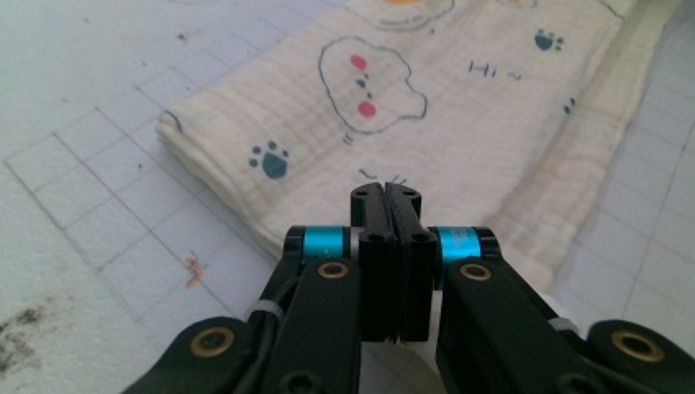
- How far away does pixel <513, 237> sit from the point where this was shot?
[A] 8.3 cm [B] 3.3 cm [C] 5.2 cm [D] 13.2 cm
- D
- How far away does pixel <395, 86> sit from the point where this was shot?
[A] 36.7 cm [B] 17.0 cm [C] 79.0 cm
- B
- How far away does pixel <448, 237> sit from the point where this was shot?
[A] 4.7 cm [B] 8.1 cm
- B
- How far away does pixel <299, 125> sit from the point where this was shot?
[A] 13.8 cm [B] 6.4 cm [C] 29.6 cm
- A
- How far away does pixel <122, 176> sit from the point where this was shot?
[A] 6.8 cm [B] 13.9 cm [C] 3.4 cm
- B
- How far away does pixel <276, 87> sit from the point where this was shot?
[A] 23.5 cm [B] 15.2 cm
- B
